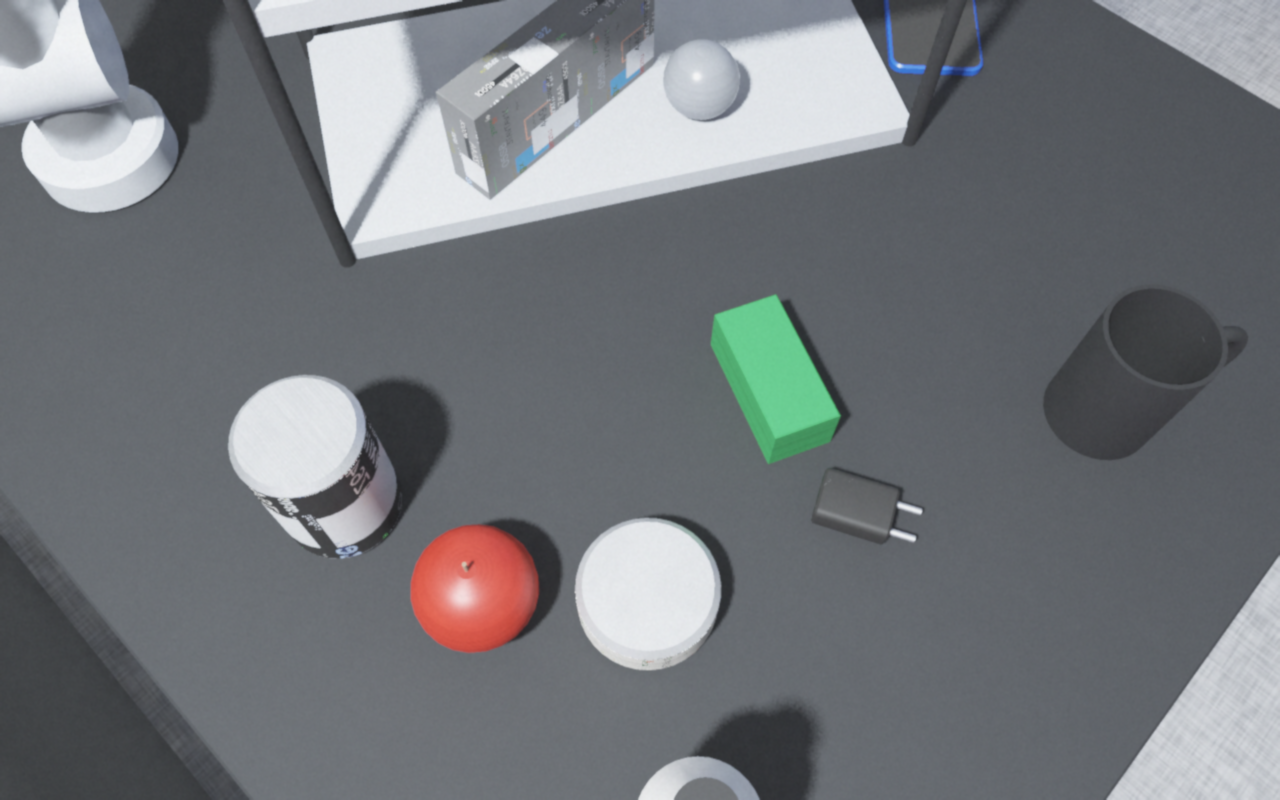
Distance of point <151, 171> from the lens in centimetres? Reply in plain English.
It's 75.6cm away.
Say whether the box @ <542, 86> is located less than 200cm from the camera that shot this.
Yep
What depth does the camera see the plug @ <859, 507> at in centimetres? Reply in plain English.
It's 63.8cm away.
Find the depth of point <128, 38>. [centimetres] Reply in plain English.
The depth is 84.3cm.
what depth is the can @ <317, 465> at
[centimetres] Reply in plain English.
Estimated at 55.2cm.
